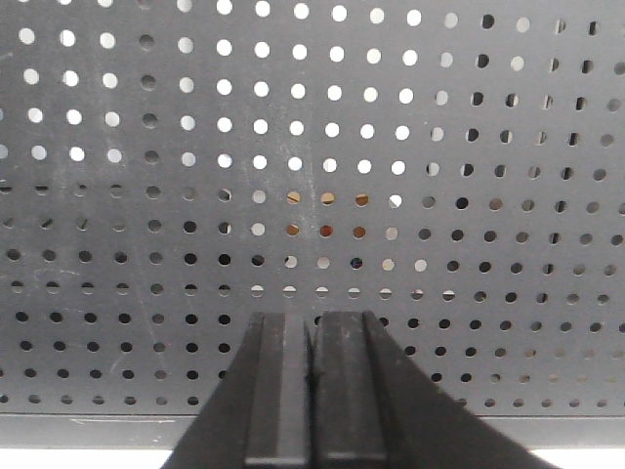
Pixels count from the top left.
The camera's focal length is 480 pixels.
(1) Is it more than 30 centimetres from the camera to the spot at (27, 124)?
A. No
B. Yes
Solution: A
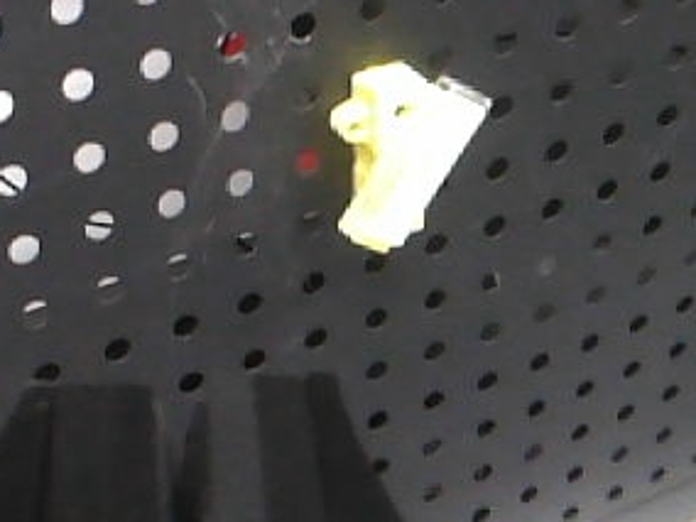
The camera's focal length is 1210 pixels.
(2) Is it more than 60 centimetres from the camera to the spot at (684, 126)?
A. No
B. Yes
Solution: A
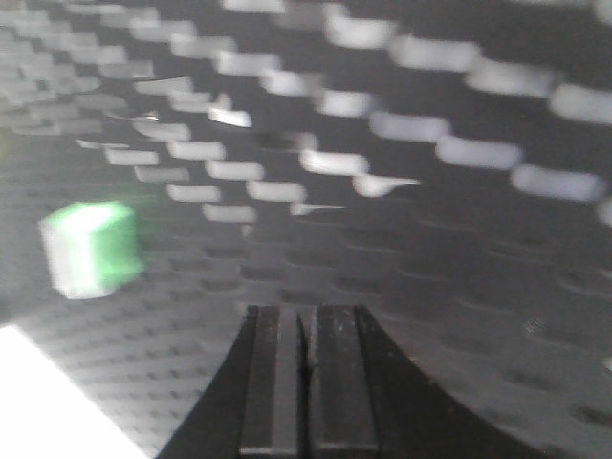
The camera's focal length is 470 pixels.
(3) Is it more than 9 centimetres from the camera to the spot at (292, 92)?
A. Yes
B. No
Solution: A
